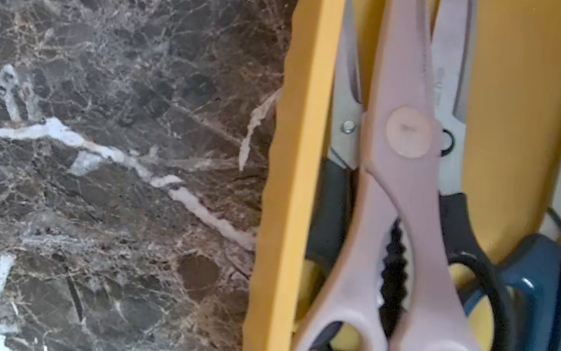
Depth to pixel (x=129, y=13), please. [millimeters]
Close to 181 millimeters.
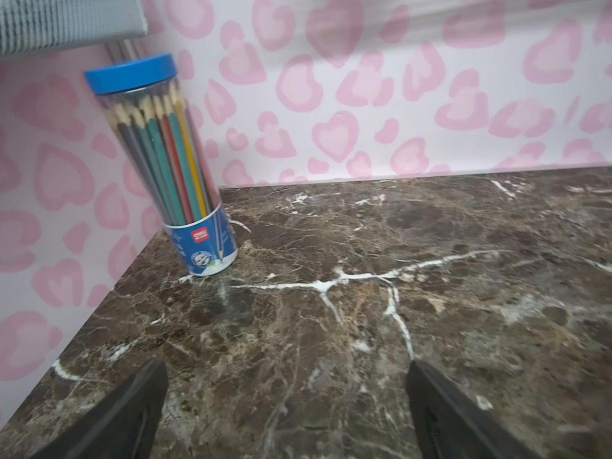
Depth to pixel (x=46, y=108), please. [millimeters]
Close to 264 millimeters.
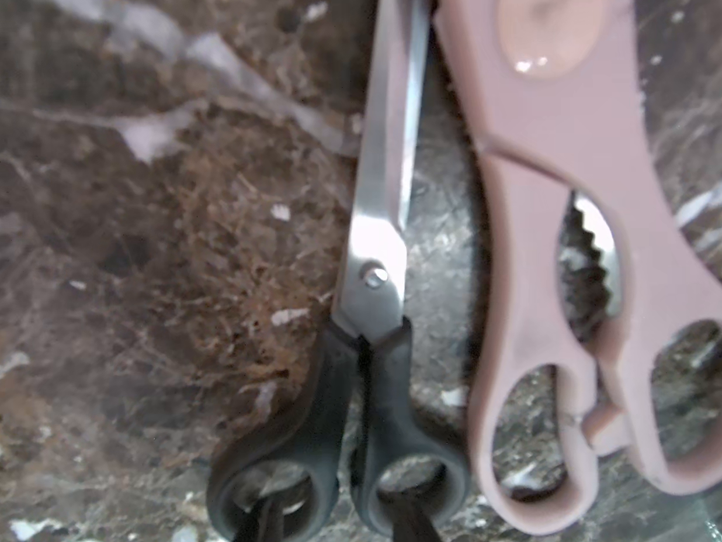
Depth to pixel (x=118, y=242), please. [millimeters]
Close to 66 millimeters.
